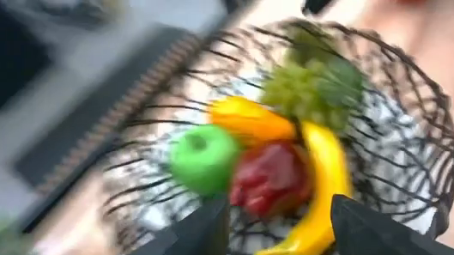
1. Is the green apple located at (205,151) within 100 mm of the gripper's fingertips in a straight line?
no
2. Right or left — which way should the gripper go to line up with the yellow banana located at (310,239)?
right
